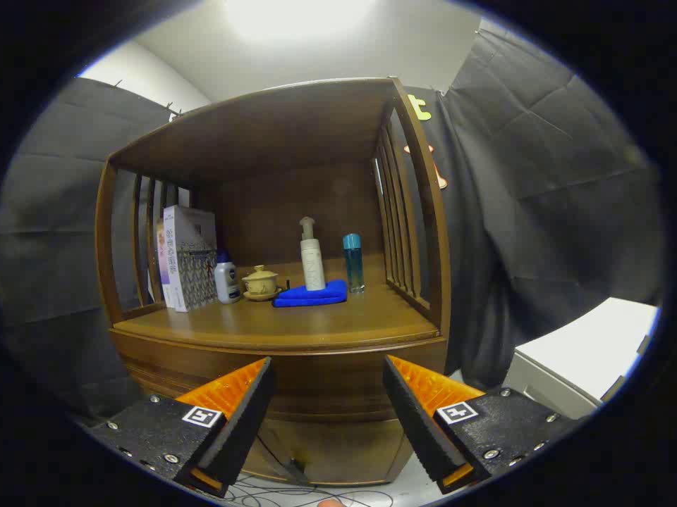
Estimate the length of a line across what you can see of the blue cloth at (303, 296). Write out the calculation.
Physical size ≈ 14.1 cm
Opposite edges: (273, 302), (346, 289)
Size in pixels = √((346 - 273)² + (302 - 289)²) = 74 px
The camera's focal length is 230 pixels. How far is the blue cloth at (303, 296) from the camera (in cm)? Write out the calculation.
Depth = focal length · physical size / size in pixels = 230 · 14.1 / 74 = 43.8 cm
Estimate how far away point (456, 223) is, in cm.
94.2
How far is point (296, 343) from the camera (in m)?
0.244
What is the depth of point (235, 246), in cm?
60.6
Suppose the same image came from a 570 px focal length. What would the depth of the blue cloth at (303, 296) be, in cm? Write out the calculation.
Depth = focal length · physical size / size in pixels = 570 · 14.1 / 74 = 108.6 cm
